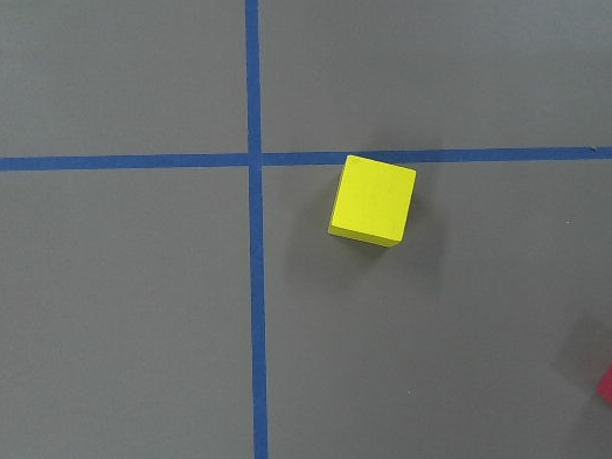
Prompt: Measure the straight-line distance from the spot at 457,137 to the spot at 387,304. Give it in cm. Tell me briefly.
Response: About 14.2 cm, straight-line.

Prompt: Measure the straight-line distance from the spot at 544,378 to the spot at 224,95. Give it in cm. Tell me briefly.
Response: About 32.7 cm, straight-line.

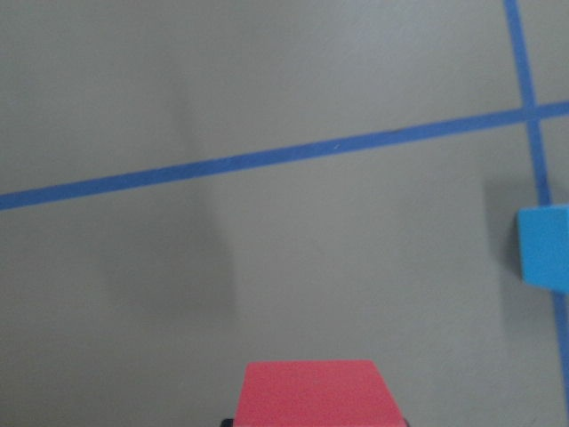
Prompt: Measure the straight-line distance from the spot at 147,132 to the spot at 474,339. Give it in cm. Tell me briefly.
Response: About 26.3 cm, straight-line.

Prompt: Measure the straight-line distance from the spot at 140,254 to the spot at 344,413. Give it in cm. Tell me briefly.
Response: About 18.6 cm, straight-line.

